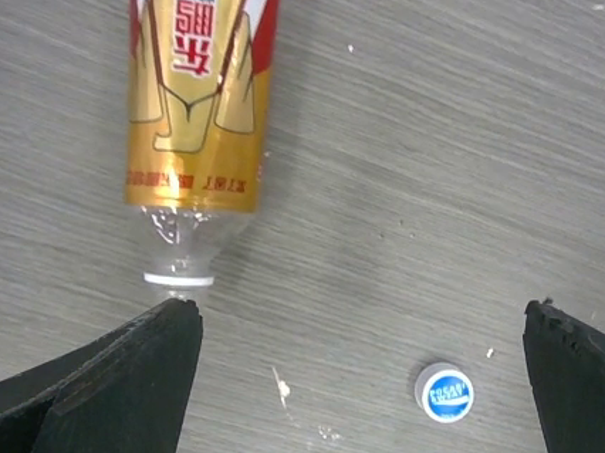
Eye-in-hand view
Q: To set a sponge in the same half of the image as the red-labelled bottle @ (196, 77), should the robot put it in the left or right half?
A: left
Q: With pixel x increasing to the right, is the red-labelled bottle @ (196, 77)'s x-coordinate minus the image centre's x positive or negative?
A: negative
